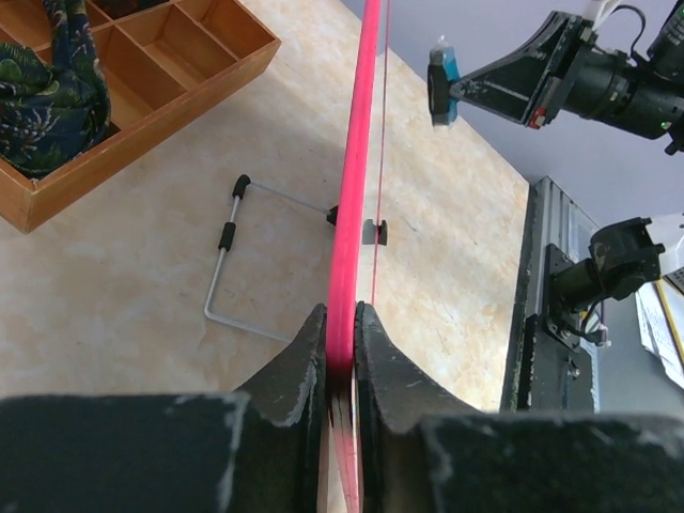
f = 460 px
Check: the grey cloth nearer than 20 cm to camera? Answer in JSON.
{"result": null}
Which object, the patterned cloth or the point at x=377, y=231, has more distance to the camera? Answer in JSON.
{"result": "point at x=377, y=231"}
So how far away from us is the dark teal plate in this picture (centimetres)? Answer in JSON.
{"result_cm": null}
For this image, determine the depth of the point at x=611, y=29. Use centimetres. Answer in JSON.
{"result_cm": 73.3}
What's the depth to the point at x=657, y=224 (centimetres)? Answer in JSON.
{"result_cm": 59.0}
